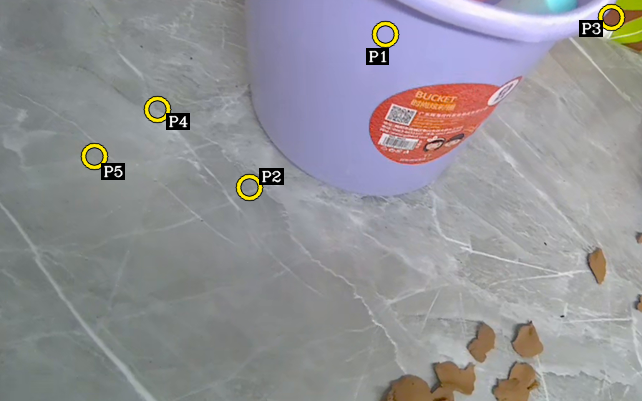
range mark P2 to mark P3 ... 482 mm
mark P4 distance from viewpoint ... 350 mm
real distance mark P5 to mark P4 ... 45 mm
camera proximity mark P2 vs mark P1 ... mark P1
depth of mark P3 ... 525 mm
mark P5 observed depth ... 328 mm
